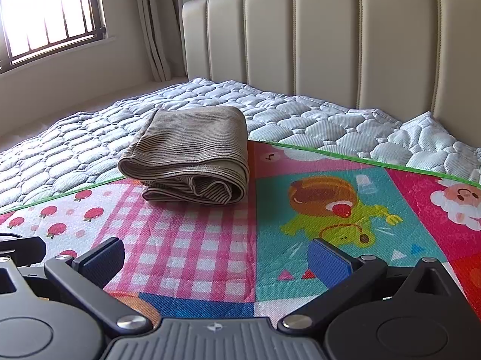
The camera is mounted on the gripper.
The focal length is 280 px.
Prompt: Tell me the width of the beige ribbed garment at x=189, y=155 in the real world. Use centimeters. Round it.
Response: Approximately 16 cm.

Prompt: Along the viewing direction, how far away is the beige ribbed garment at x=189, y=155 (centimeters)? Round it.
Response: 35 cm from the camera.

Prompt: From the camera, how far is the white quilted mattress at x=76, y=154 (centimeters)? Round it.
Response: Roughly 56 cm from the viewpoint.

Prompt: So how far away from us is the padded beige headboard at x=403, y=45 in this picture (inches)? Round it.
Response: 17 in, roughly.

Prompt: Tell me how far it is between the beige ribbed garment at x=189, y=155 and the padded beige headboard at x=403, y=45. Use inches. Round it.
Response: ~19 in

